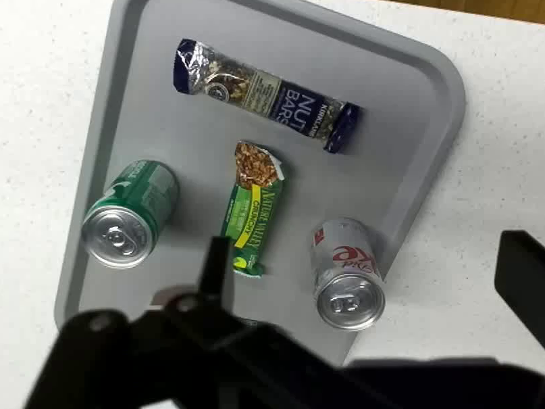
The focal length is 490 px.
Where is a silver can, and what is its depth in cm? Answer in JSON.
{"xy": [350, 297], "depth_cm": 38.7}
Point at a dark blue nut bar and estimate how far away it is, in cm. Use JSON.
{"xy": [212, 74], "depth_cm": 41.2}
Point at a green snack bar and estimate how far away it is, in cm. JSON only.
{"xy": [257, 188], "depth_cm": 44.3}
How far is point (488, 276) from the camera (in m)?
0.497
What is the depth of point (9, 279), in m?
0.520
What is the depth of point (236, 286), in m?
0.510
